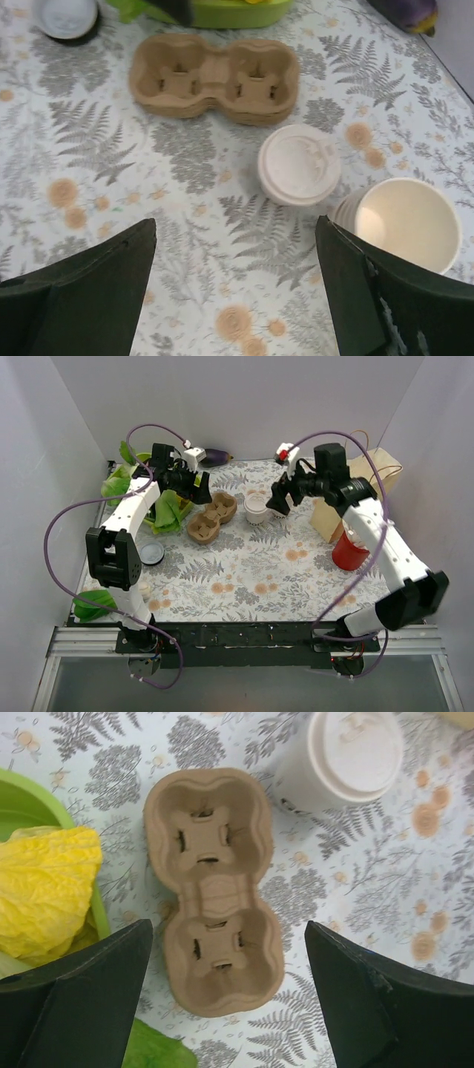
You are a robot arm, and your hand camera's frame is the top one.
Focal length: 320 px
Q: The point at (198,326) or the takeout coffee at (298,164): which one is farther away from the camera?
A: The point at (198,326)
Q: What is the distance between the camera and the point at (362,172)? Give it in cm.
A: Roughly 45.1 cm
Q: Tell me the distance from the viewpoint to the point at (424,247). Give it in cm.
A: Roughly 27.6 cm
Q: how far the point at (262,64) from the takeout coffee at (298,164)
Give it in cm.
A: Roughly 17.2 cm
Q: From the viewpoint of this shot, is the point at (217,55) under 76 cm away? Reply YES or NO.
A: YES
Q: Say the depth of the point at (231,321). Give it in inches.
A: Roughly 15.8 in
